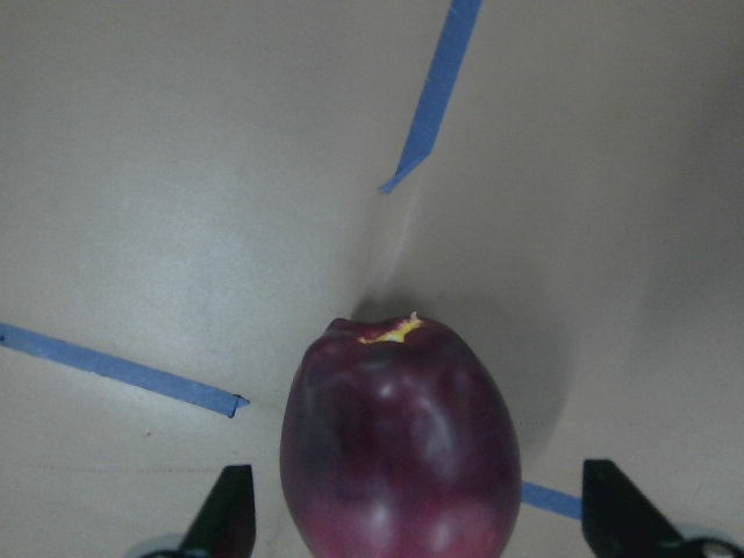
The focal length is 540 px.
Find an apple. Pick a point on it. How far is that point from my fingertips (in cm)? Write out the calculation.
Where the fingertips would meet: at (414, 473), depth: about 16.0 cm
Apple: at (402, 448), depth: about 15.4 cm
Forward = object depth - fingertip depth = 15.4 - 16.0 = -0.6 cm
Right of the fingertips: about -0.4 cm
Down from the fingertips: about -0.9 cm
Total distance = sqrt(forward^2 + right^2 + down^2) = sqrt((-0.6)^2 + (-0.4)^2 + (-0.9)^2) = 1.2 cm
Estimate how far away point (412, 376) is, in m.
0.160
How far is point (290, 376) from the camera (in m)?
0.215
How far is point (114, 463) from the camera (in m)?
0.229
